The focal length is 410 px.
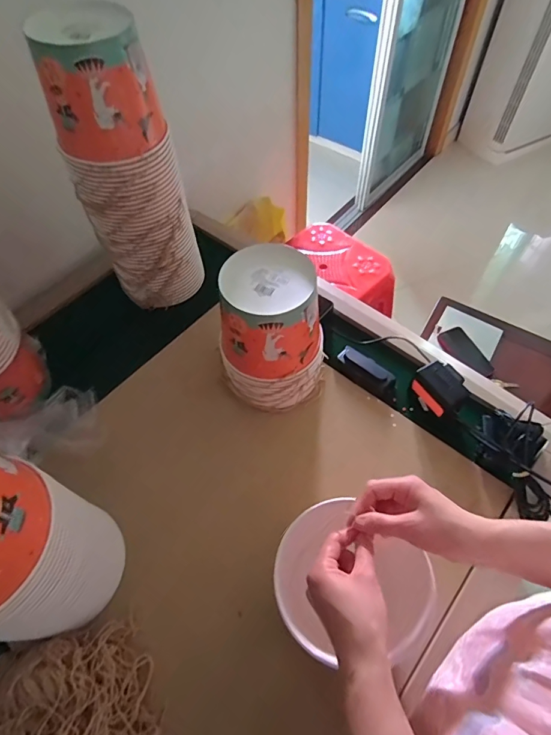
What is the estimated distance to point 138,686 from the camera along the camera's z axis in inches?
19.22

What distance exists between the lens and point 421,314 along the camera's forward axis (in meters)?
1.49

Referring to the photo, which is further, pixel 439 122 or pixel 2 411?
pixel 439 122

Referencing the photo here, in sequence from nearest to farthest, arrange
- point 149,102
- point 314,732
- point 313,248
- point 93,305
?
1. point 314,732
2. point 149,102
3. point 93,305
4. point 313,248

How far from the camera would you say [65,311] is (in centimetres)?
83.0

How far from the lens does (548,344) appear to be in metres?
1.13

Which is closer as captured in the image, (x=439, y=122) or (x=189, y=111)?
(x=189, y=111)

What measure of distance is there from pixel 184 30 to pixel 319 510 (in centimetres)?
126.8

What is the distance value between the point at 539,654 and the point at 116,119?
28.52 inches

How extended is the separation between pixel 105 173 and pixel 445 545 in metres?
0.62

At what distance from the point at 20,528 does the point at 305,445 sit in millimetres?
399

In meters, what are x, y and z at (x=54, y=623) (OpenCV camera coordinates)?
(-0.250, 0.290, 0.468)

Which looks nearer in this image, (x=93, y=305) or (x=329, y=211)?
(x=93, y=305)

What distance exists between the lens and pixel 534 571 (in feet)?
1.20

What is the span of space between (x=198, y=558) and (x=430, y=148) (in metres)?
2.53

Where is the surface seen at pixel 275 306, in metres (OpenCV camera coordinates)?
(0.000, -0.078, 0.528)

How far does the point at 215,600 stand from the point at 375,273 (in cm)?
81.9

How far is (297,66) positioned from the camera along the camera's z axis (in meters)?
1.20

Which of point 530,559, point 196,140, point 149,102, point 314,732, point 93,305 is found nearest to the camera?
point 530,559

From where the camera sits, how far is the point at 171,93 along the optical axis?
1205mm

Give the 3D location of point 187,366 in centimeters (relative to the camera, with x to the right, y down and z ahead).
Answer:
(-19.9, -0.2, 93.8)

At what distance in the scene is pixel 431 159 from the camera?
241.3cm

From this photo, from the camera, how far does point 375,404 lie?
689 mm
